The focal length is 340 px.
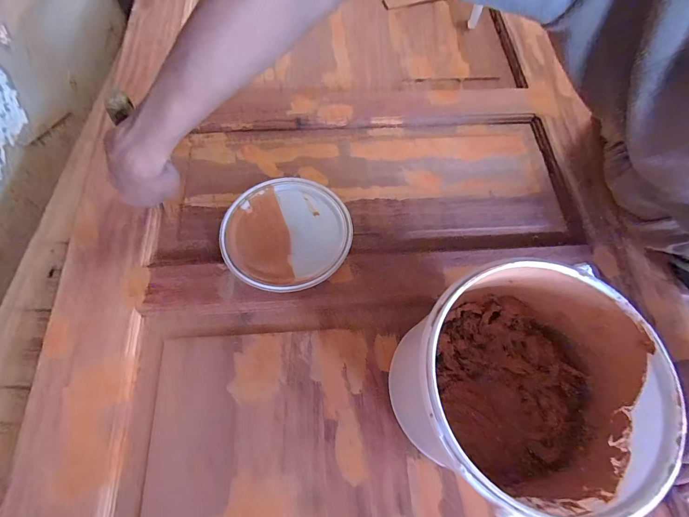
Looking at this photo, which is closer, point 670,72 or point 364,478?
point 670,72

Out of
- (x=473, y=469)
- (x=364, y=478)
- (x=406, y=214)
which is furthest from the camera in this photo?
(x=406, y=214)

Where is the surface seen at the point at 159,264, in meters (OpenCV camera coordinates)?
(-0.250, 0.008, 0.459)

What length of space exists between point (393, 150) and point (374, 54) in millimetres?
207

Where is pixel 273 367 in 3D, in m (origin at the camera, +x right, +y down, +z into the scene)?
(-0.084, 0.130, 0.406)

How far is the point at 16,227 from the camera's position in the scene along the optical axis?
590 mm

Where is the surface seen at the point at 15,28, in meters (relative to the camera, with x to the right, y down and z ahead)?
(-0.580, -0.406, 0.600)

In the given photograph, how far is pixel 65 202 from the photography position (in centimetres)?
50.8

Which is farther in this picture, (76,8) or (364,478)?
(76,8)

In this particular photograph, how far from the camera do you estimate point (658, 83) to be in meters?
0.238

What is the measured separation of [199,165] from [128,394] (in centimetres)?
32.5

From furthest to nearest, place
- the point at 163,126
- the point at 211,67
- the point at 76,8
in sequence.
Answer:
the point at 76,8 > the point at 163,126 > the point at 211,67

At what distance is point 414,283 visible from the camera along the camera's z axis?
1.467 ft

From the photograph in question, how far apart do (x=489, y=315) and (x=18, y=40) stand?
896 millimetres

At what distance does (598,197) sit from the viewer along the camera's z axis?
19.82 inches

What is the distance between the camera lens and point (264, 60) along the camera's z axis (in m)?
0.285

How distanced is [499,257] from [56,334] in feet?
1.853

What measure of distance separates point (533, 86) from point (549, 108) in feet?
0.210

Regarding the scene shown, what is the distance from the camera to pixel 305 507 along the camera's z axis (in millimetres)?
358

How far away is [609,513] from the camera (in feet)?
0.704

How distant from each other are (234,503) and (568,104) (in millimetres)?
749

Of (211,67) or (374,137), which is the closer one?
(211,67)

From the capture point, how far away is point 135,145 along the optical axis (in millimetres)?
310
